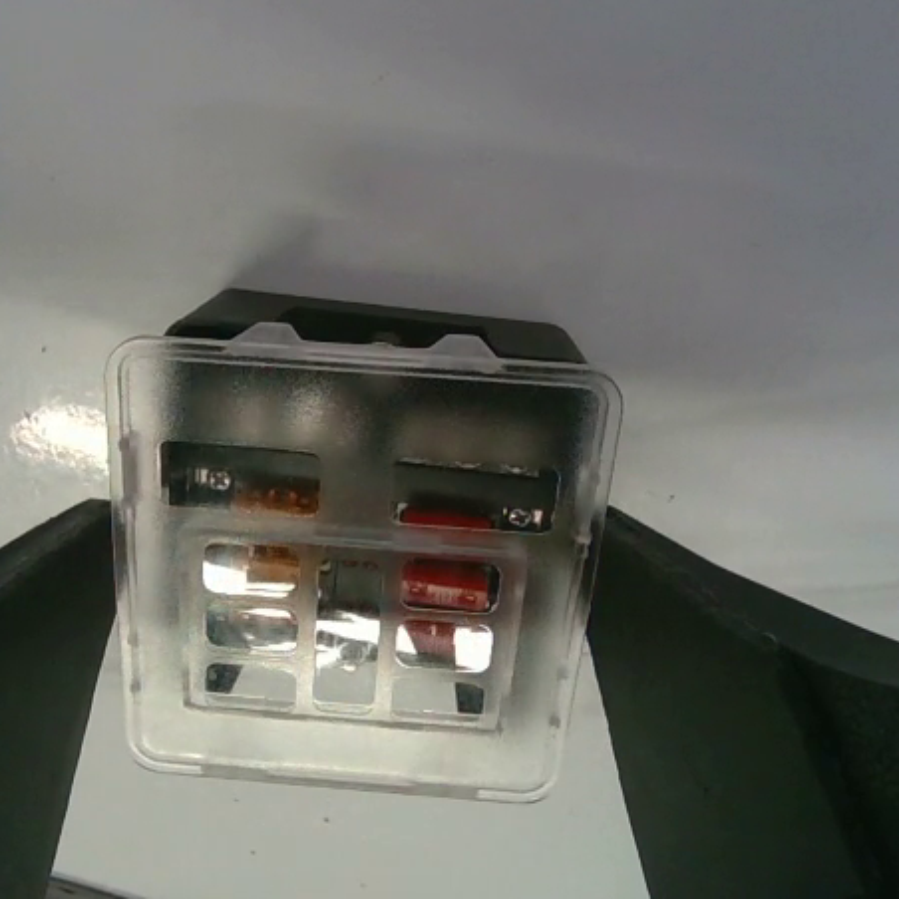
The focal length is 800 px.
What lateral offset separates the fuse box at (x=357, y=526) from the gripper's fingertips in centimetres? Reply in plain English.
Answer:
It comes to 0.5cm to the right.
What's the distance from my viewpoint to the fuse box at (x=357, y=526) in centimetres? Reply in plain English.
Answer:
The depth is 14.2cm.
